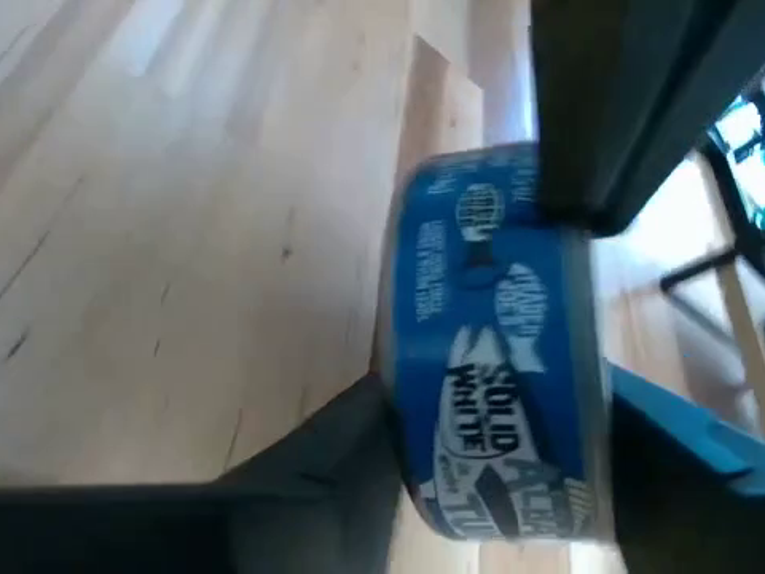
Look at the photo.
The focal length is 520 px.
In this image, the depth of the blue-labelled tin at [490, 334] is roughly 7.6 centimeters.
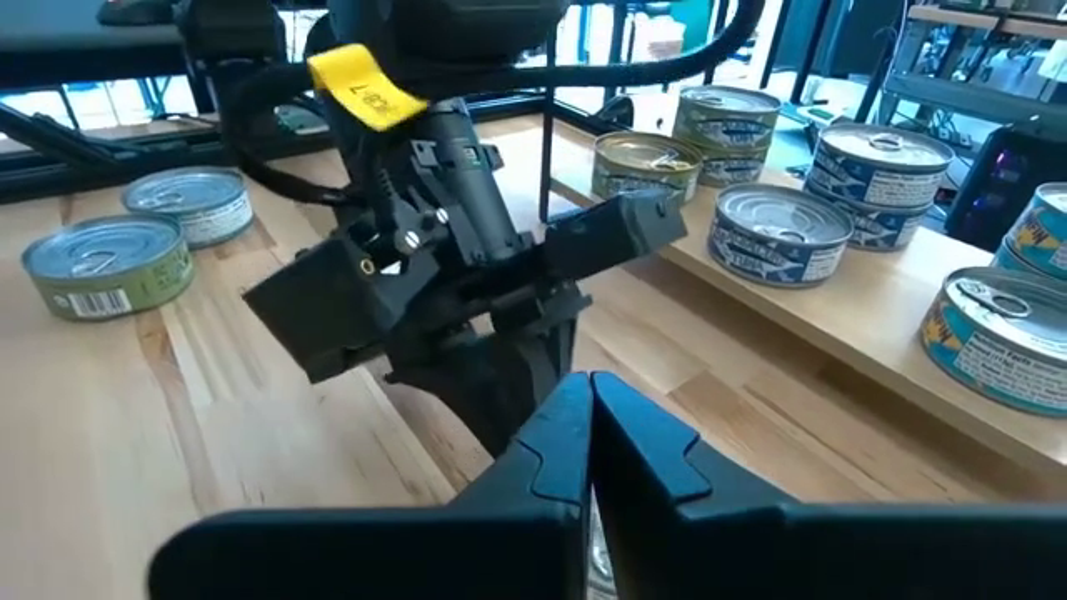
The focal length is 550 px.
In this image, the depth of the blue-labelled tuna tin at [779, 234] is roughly 32.9 centimeters.
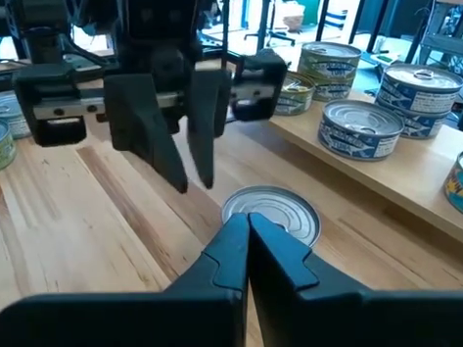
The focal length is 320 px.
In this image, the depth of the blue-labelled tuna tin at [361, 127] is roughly 33.3 centimeters.
